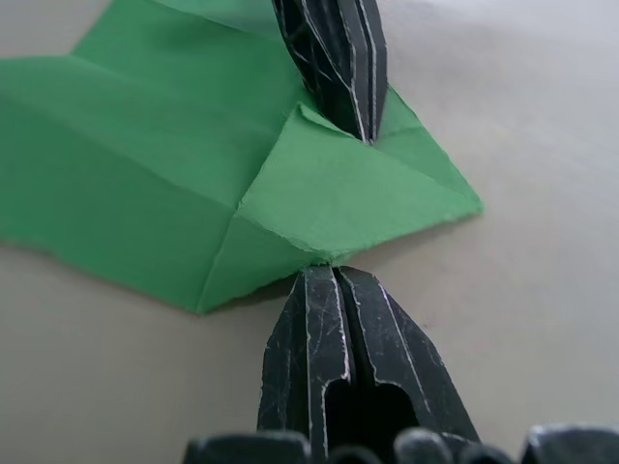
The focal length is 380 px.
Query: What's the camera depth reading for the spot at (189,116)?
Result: 12.4 cm
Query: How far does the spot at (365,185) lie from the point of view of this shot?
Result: 11.2 cm
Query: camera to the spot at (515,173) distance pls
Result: 14.2 cm
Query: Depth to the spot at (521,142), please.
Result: 15.2 cm
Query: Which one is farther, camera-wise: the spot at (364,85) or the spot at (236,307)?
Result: the spot at (364,85)
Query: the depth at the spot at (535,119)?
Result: 16.1 cm
